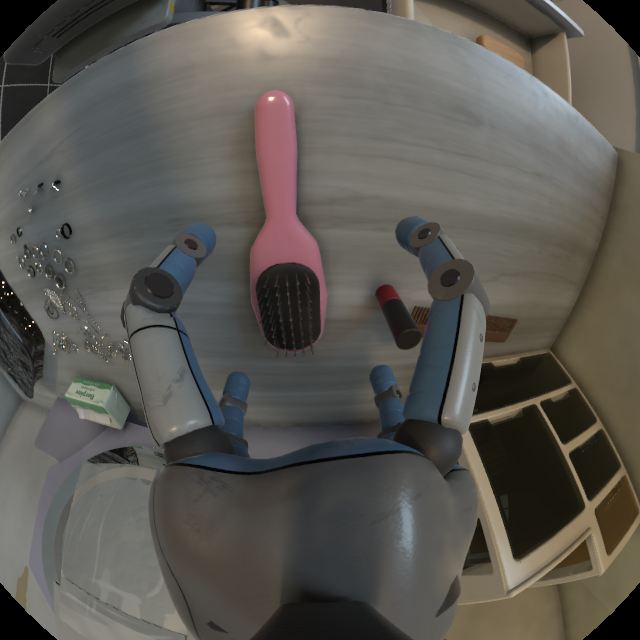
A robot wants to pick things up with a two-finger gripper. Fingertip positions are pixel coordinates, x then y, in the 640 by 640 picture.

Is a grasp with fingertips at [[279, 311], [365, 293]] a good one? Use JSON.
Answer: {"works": false, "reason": "finger_hits_object"}

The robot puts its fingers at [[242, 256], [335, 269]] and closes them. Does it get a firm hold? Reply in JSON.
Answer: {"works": true}

